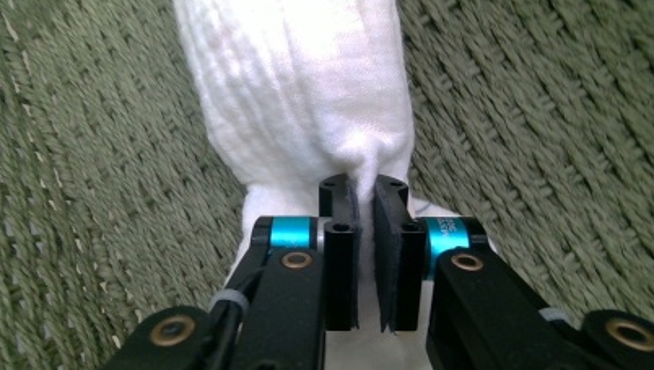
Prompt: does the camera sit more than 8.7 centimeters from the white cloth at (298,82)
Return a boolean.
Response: true

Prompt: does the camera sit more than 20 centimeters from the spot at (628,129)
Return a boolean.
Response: false

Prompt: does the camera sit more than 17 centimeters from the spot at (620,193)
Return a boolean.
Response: false

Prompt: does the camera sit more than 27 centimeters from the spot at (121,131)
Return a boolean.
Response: false

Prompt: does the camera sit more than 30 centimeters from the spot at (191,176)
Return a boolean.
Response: false

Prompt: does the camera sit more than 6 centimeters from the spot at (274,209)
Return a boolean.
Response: true

